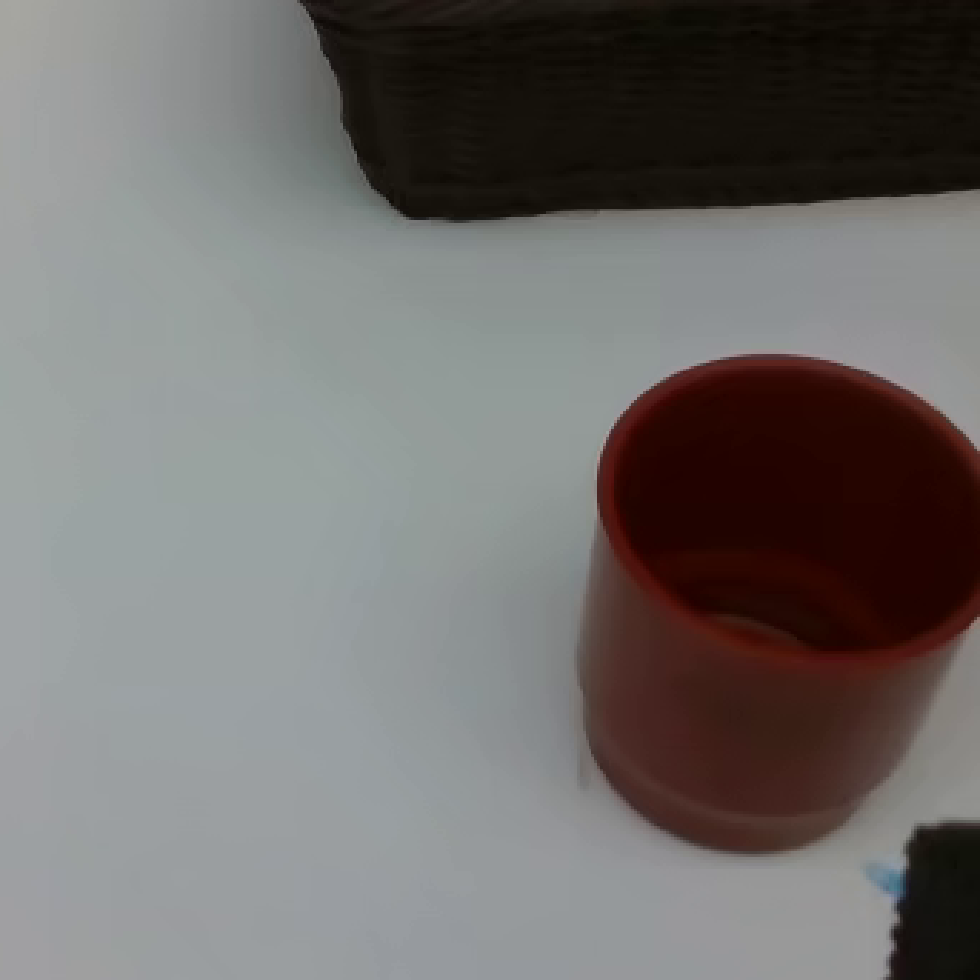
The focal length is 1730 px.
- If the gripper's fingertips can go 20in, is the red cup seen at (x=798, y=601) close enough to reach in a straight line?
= yes
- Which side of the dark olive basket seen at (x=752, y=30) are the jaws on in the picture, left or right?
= left
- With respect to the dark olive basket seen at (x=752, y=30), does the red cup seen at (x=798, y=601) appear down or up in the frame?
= down
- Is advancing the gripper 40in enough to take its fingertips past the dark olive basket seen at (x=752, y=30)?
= yes
